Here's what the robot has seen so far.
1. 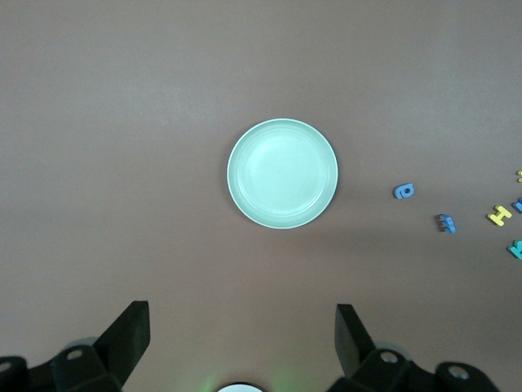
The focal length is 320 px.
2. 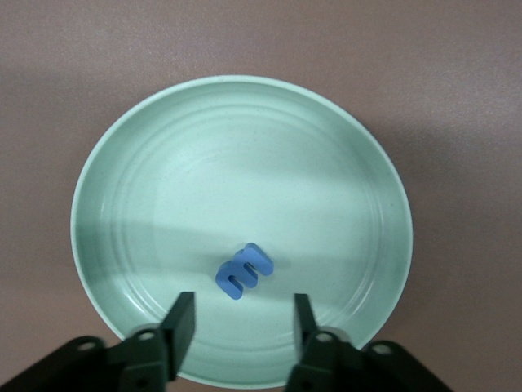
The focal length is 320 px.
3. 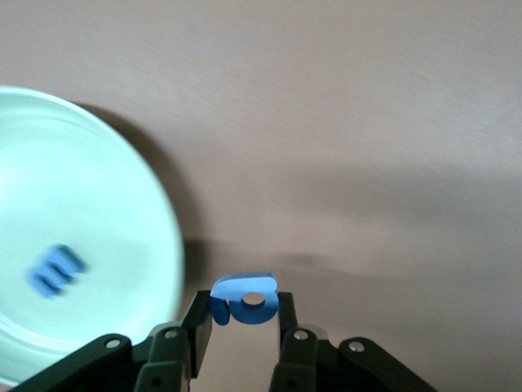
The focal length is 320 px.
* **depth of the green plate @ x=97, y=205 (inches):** 8.3
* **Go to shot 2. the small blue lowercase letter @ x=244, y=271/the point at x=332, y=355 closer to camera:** point at x=332, y=355
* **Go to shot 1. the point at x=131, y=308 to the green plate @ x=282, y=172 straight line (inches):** 18.6
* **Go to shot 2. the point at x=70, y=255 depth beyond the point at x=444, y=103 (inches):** 1.4
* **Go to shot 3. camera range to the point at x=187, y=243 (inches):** 8.4
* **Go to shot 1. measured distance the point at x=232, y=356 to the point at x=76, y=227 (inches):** 16.3
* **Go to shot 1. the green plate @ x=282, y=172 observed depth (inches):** 23.3
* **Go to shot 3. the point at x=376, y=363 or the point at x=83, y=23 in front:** point at x=376, y=363
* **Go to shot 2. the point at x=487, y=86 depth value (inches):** 7.1
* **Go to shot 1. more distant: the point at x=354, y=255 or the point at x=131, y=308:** point at x=354, y=255
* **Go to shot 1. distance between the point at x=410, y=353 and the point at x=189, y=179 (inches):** 22.8
